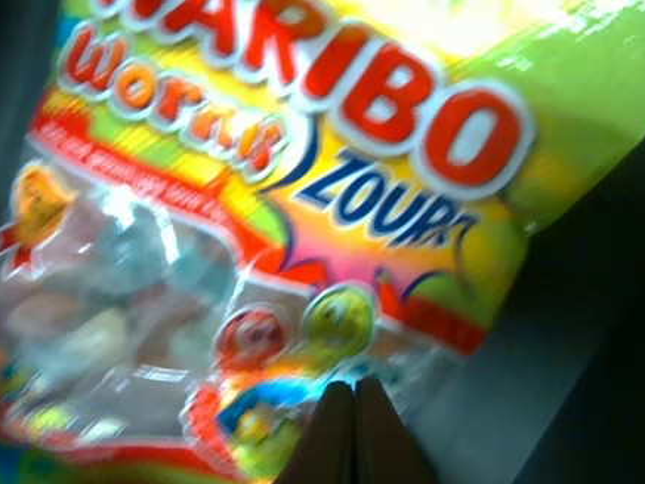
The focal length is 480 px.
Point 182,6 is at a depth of 4.3 in.
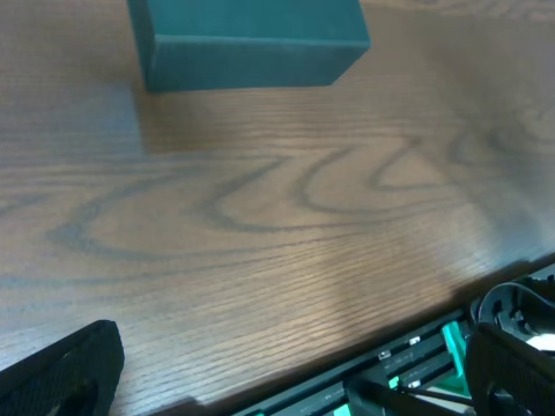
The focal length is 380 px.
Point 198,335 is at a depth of 12.7 in.
